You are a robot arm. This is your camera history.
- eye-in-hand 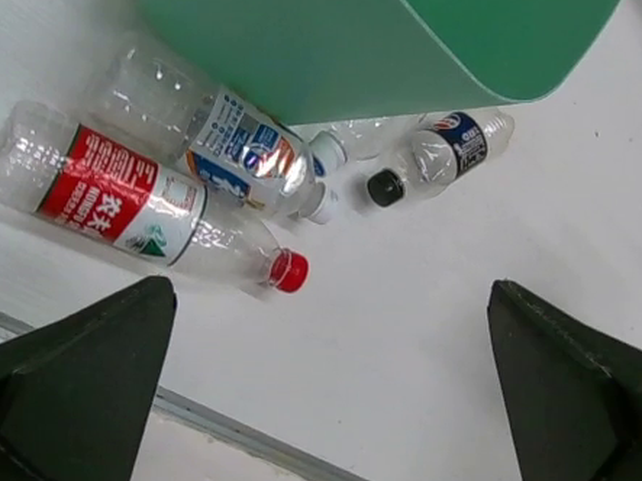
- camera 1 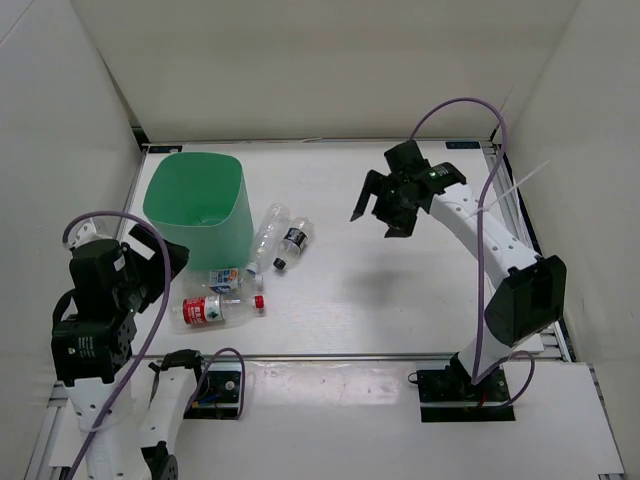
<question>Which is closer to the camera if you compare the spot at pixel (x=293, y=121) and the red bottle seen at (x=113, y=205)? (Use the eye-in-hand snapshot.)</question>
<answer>the red bottle seen at (x=113, y=205)</answer>
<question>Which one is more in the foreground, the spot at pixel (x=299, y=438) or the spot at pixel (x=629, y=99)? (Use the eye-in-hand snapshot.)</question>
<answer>the spot at pixel (x=299, y=438)</answer>
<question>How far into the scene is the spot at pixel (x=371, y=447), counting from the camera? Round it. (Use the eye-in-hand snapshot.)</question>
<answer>54 centimetres</answer>
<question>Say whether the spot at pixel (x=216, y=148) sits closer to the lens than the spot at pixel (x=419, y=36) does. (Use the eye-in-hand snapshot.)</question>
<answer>nope</answer>
